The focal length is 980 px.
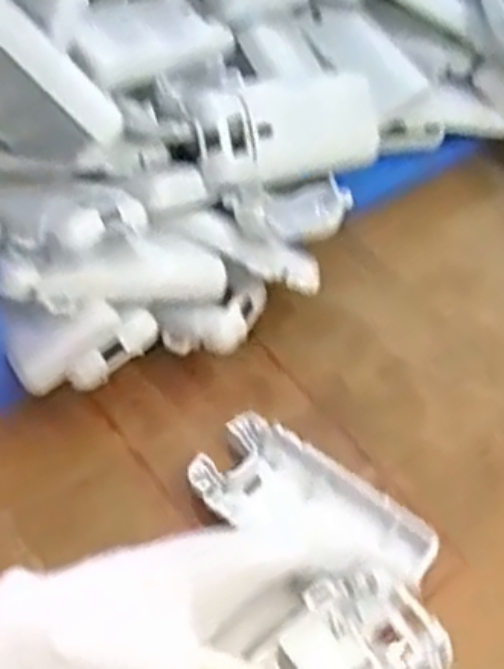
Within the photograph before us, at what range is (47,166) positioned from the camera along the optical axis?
14.91 inches

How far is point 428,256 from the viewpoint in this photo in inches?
18.46

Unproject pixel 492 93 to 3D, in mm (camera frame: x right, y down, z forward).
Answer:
(123, -123, 490)

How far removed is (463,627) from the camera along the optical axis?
373mm

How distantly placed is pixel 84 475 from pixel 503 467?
0.567 feet

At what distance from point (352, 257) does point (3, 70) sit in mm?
188

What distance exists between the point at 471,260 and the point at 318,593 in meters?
0.192

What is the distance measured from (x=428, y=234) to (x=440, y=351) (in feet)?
0.218

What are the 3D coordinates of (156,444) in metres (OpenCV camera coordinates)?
(-0.039, 0.045, 0.415)

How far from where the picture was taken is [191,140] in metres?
0.400

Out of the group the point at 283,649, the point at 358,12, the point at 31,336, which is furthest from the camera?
the point at 358,12

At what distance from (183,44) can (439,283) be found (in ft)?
0.530

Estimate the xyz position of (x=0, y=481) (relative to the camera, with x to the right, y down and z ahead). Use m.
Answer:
(-0.099, 0.057, 0.403)

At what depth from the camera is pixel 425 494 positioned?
0.411m

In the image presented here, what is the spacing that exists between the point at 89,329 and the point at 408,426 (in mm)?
144

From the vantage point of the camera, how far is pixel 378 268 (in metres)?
0.464

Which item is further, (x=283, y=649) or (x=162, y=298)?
(x=162, y=298)

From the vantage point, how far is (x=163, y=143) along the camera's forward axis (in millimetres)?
402

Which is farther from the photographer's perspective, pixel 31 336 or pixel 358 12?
pixel 358 12

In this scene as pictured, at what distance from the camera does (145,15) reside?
1.364ft

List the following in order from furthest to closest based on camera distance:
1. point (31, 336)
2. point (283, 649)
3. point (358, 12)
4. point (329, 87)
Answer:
1. point (358, 12)
2. point (329, 87)
3. point (31, 336)
4. point (283, 649)

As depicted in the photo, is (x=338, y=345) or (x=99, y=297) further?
(x=338, y=345)

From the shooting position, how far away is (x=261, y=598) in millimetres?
347
